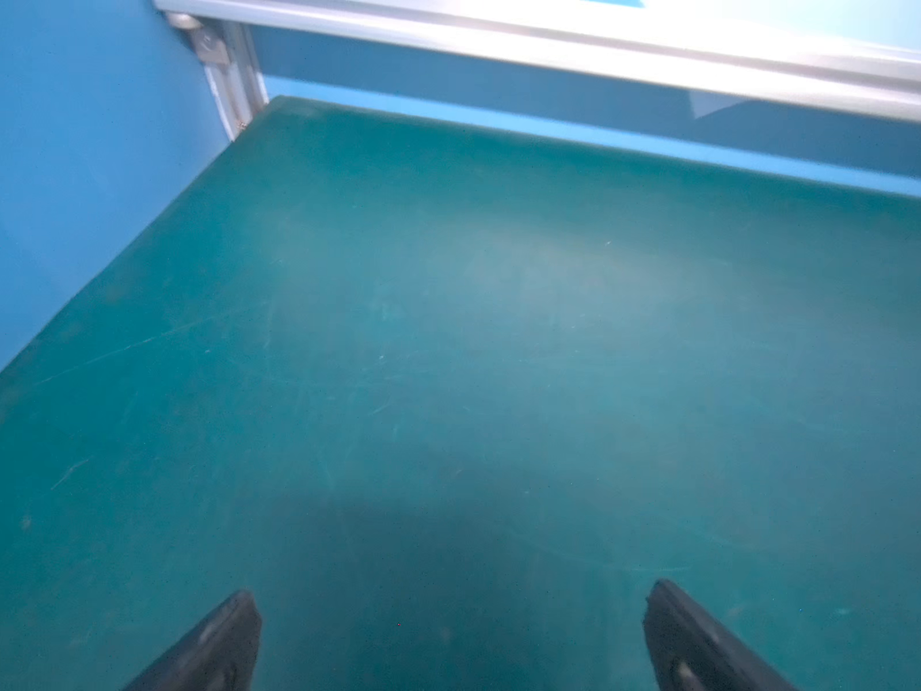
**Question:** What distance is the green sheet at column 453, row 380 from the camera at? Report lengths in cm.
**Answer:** 20.2

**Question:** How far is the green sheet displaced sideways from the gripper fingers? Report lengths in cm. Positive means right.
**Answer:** 0.4

